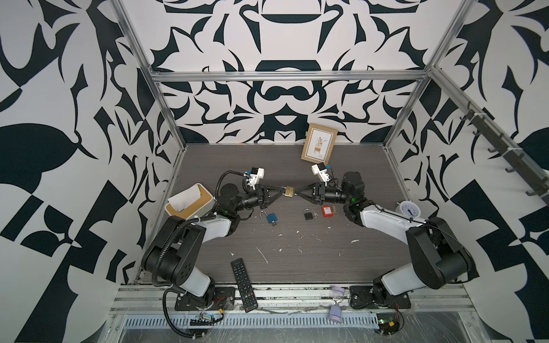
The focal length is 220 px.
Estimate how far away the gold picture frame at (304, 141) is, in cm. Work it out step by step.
Physical size: about 19.4 cm
Edges: (300, 159), (309, 123)
Size in the image = sqrt((309 - 300)^2 + (159 - 123)^2) = 37 px
Distance from the camera = focal length * physical size / size in the image = 220 * 19.4 / 37 = 115.4 cm
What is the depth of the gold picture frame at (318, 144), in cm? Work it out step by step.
Physical size: about 15.1 cm
Edges: (304, 140), (333, 148)
Size in the image = sqrt((333 - 304)^2 + (148 - 140)^2) = 30 px
Distance from the camera = focal length * physical size / size in the image = 220 * 15.1 / 30 = 110.7 cm
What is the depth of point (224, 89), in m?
1.024
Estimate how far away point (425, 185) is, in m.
0.981
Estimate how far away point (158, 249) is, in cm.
46.5
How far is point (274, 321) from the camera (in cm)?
71.7
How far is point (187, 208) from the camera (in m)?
0.919
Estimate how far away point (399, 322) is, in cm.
72.1
